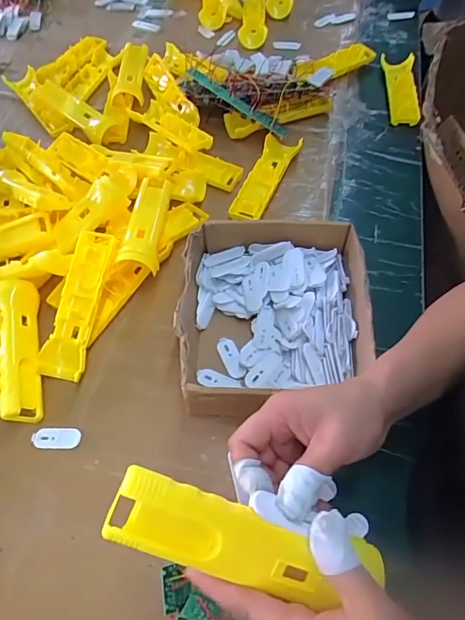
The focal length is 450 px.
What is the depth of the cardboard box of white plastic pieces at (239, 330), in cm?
47.2
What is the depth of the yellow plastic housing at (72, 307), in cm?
49.4
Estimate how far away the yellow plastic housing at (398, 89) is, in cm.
71.7
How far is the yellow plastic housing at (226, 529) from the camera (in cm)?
25.7
